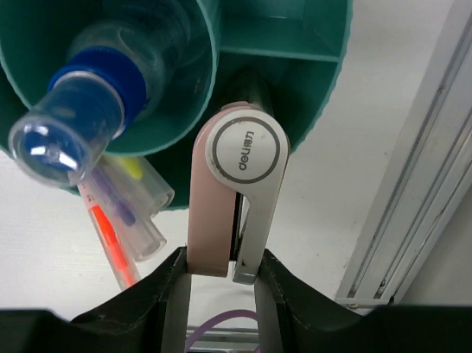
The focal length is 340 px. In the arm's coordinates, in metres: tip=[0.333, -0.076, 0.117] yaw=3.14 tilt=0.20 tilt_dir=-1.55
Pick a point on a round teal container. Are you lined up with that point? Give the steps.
Round teal container: at (9, 45)
Spot straight below the gripper: (224, 137)
Error right in the image ≈ -0.059 m
Error up in the image ≈ 0.086 m
Image right, in the arm's axes = (cos(yaw), sin(yaw)) = (cos(3.14), sin(3.14)) = (-1.000, 0.002)
Image up, in the arm's axes = (-sin(yaw), cos(yaw)) = (-0.002, -1.000)
Move = error right · image right + error up · image up = -0.059 · (-1.000, 0.002) + 0.086 · (-0.002, -1.000) = (0.059, -0.086) m
New position = tip + move = (0.333, -0.076) + (0.059, -0.086) = (0.392, -0.162) m
Distance to move = √(0.059² + (-0.086)²) = 0.104 m
Lined up (within 0.02 m)? 0.104 ≥ 0.02, so no
